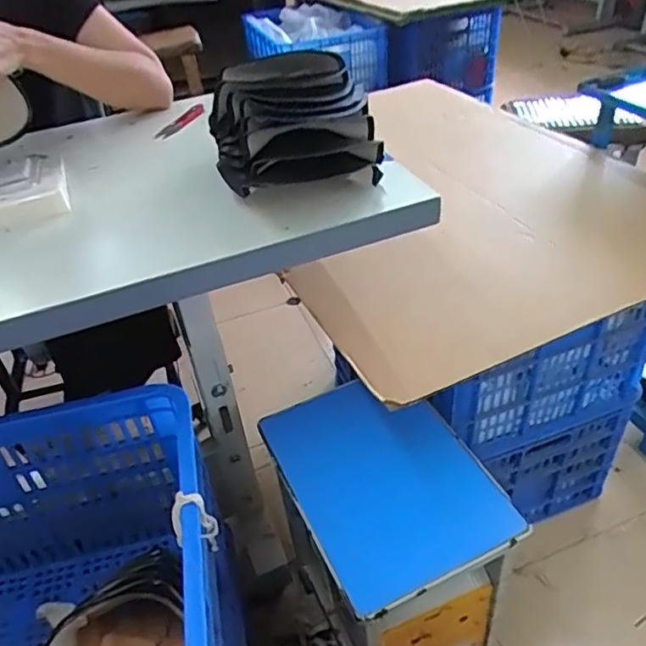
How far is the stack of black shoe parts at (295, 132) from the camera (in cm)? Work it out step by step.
Opposite edges: (208, 123), (374, 123)
True size ≈ 19.6 cm
Apparent size = 374 − 208 = 166 px
Focal length ≈ 590 px
Depth = focal length × true size / apparent size = 590 × 19.6 / 166 = 69.7 cm
